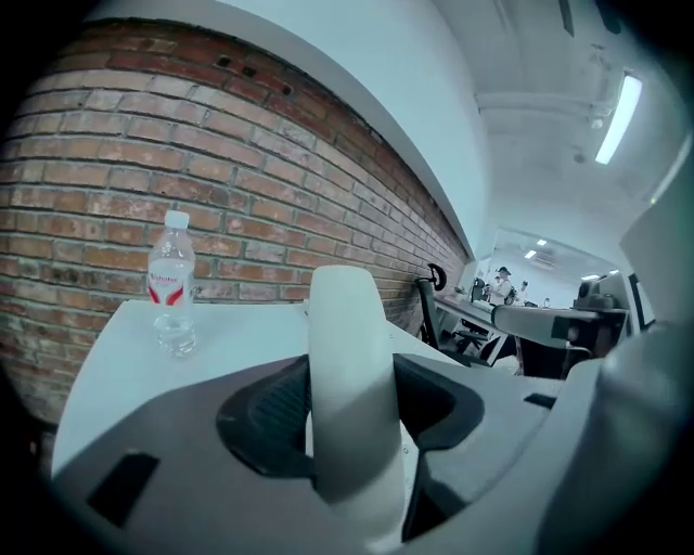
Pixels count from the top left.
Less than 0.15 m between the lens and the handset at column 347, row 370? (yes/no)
yes
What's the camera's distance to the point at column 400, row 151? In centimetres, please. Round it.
55
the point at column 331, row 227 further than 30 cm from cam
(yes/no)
yes
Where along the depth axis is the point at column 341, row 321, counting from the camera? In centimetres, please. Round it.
9
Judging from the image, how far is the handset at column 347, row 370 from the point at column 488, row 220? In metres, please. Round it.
3.31
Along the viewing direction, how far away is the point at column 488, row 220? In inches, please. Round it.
86
